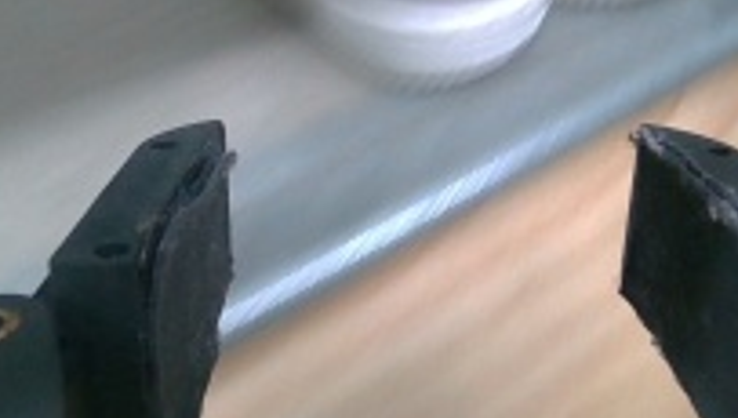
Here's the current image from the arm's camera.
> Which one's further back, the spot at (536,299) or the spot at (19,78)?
The spot at (19,78)
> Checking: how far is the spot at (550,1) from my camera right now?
Approximately 0.217 m
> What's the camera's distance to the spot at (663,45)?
Approximately 0.203 m
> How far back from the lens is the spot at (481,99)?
Approximately 0.194 m
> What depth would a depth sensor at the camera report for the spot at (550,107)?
Approximately 0.190 m
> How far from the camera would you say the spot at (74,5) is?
Approximately 0.207 m
